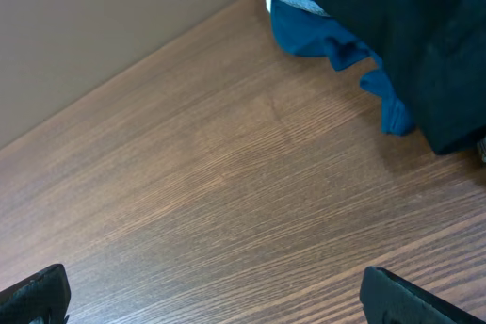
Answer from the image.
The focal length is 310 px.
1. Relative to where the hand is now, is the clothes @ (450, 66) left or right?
right
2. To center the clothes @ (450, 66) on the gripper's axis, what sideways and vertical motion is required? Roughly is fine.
0.14 m to the right, 0.05 m up
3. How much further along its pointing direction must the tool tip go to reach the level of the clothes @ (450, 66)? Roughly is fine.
around 0.13 m
